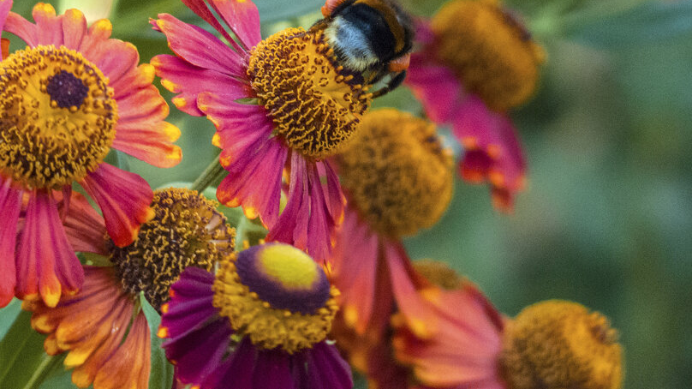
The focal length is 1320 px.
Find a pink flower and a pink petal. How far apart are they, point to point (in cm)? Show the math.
Pink flower: pixel (265, 111), depth: about 18.1 cm
Pink petal: pixel (45, 254), depth: about 16.2 cm
Gap across the image: about 3.1 cm
Depth gap = 18.1 - 16.2 = 1.9 cm
Distance = sqrt(gap across the image^2 + depth gap^2) = sqrt(3.1^2 + 1.9^2) = 3.6 cm
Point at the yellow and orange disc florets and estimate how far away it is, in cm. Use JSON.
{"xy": [46, 116], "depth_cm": 16.7}
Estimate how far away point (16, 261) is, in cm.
16.3
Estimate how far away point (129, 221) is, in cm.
16.5
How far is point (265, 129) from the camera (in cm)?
17.9
